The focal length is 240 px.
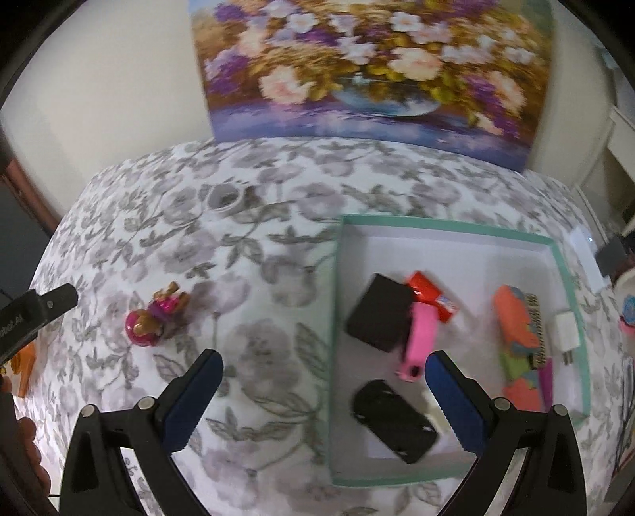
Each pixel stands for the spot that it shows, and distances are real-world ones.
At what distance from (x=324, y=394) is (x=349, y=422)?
0.032 m

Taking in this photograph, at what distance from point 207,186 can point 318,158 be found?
16.9 centimetres

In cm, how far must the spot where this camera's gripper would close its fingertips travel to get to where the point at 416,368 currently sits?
6.8

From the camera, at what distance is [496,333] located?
7.49 inches

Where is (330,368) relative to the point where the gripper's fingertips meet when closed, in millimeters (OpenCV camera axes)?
(5, 27, 39)

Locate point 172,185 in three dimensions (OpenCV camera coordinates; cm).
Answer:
(-24.8, -15.7, 33.0)

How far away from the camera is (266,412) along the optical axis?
0.177m

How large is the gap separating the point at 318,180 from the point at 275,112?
16.7 centimetres

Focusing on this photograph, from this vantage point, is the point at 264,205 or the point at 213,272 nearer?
the point at 213,272

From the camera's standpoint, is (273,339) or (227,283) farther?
(227,283)

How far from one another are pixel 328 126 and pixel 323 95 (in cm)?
5.7

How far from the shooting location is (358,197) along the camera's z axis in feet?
0.886

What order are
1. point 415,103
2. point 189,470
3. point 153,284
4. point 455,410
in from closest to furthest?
1. point 455,410
2. point 189,470
3. point 153,284
4. point 415,103

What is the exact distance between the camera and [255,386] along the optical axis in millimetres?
188

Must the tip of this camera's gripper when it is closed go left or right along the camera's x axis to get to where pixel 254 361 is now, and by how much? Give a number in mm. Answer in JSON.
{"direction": "left", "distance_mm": 59}

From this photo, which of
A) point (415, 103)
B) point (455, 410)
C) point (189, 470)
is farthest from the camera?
point (415, 103)

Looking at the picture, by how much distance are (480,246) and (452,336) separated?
0.117m

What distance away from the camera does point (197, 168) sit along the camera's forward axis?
0.344 metres

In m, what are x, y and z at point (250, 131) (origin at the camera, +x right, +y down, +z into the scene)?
(-0.126, -0.262, 0.362)

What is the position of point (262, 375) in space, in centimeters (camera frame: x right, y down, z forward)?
(-5.1, 8.1, 19.3)

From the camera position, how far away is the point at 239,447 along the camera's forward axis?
0.532 feet

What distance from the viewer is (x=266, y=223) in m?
0.269

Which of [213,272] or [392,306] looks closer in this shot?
[392,306]

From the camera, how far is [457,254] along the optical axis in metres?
0.232

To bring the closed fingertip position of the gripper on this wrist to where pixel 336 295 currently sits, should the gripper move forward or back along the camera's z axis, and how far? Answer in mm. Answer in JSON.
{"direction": "forward", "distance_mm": 74}

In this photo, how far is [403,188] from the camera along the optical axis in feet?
0.941

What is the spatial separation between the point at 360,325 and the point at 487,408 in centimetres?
11.9
